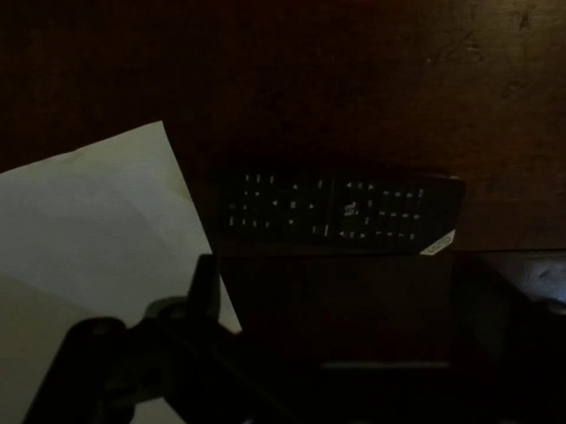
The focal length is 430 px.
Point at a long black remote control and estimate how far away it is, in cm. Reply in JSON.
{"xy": [389, 214], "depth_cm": 28.5}
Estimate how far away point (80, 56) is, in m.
0.288
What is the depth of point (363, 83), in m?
0.281
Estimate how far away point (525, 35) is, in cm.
26.4
